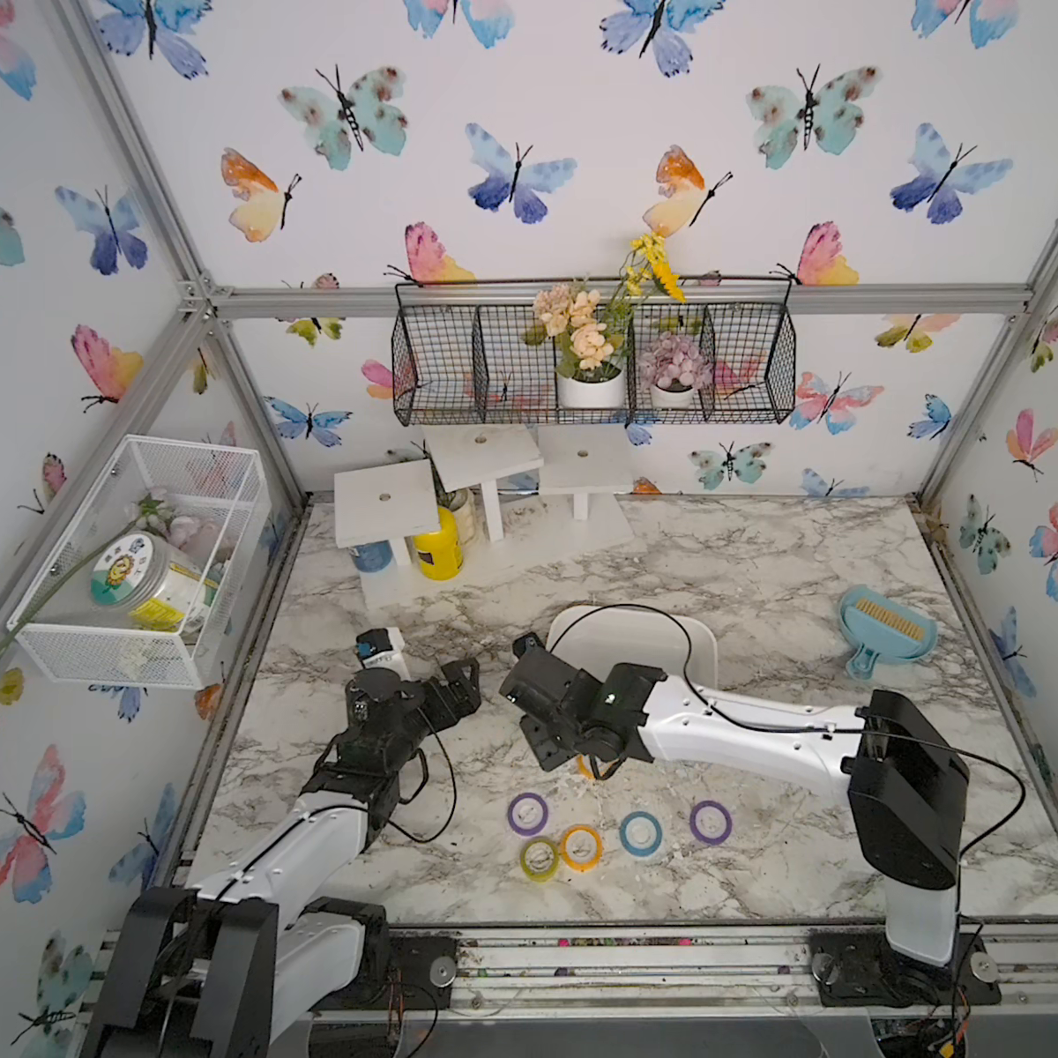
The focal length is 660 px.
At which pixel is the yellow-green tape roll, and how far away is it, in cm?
(539, 876), 81.8 cm
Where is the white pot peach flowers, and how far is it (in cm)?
(589, 336), 82.8 cm
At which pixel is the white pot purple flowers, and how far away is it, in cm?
(673, 368), 88.7 cm
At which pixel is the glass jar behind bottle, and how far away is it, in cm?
(468, 502), 111.1 cm
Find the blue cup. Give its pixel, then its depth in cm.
(376, 556), 107.8 cm
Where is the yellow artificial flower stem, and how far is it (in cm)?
(648, 261), 83.3 cm
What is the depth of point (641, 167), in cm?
85.0
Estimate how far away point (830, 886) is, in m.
0.815
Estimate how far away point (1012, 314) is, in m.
0.976
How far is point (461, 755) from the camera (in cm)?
92.4
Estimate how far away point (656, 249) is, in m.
0.832
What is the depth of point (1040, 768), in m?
0.932
